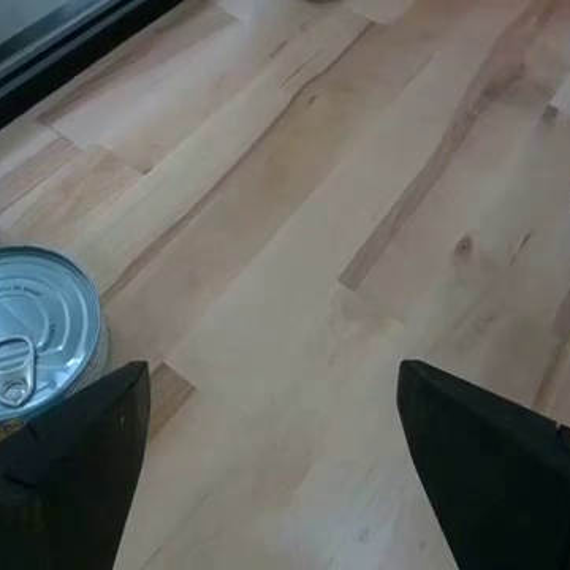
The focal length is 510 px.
hand lateral shift for the tin cans: Left: 111 millimetres.
the tin cans depth from viewpoint: 227 millimetres.
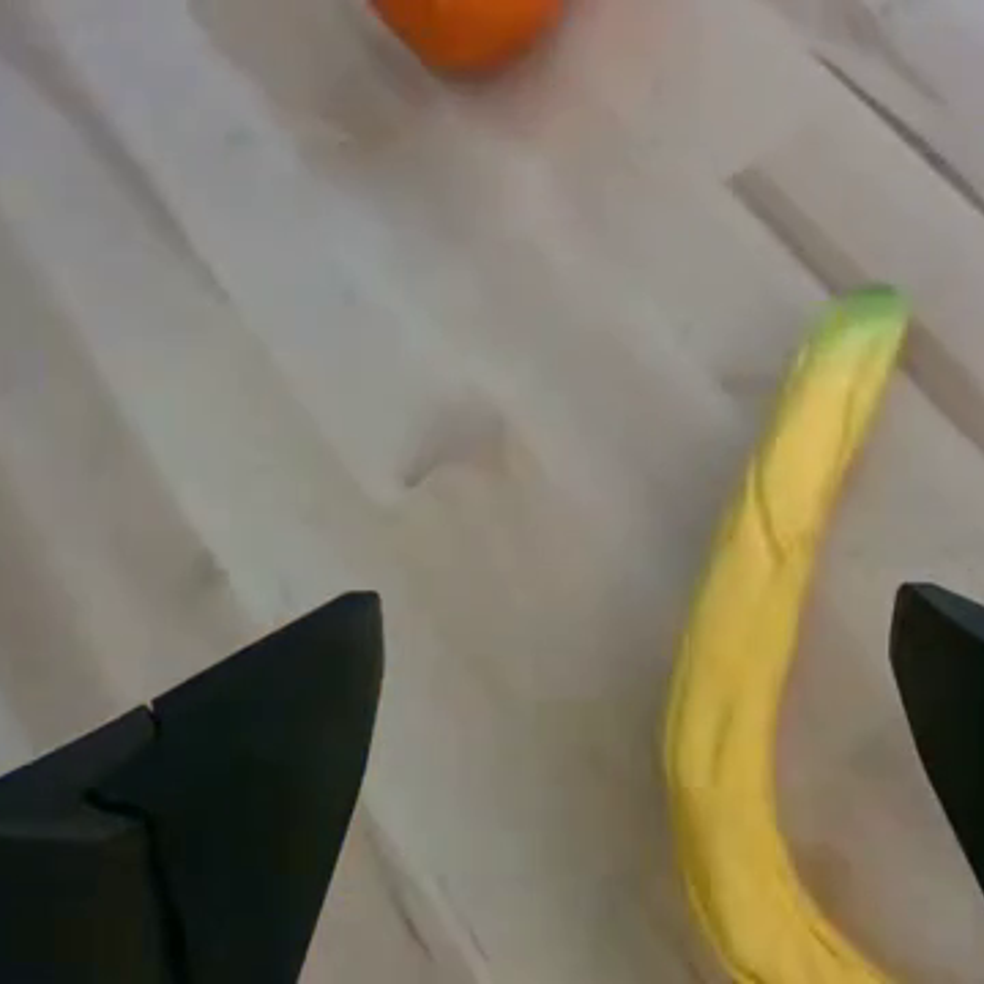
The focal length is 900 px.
hand lateral shift for the yellow banana at [769, 657]: Right: 31 millimetres.
the yellow banana at [769, 657] depth from viewpoint: 191 millimetres.
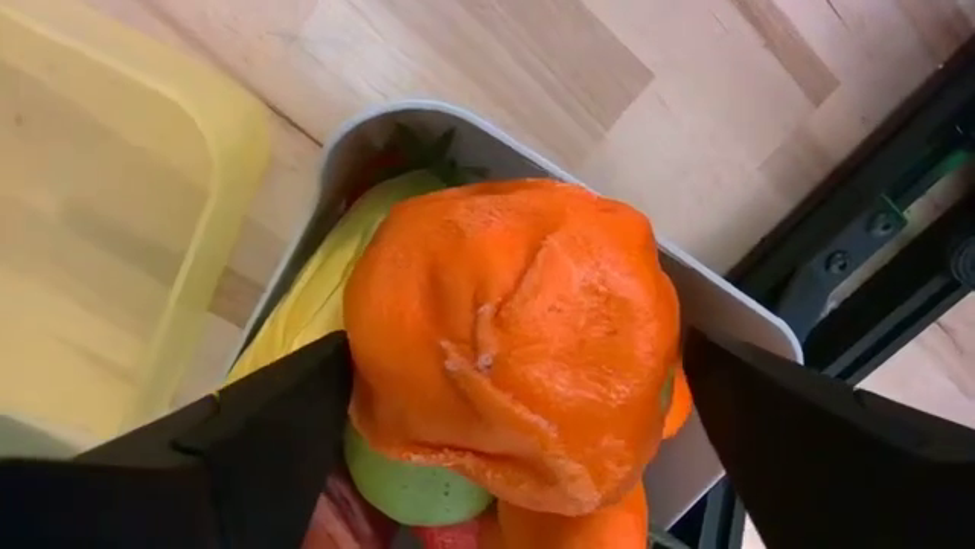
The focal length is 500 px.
hand lateral shift for the orange fruit at [511, 343]: Left: 6 millimetres.
the orange fruit at [511, 343] depth from viewpoint: 84 millimetres.
